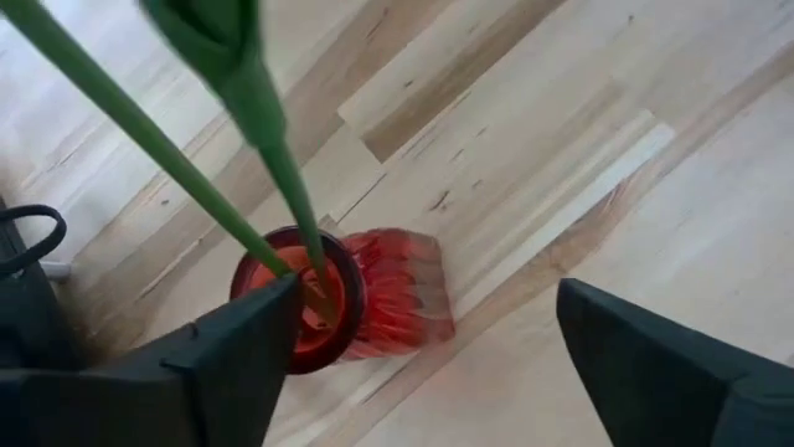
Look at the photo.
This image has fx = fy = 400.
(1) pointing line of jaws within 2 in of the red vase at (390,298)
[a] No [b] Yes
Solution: b
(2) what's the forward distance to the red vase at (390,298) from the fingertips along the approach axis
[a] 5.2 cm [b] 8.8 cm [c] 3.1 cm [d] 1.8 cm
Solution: d
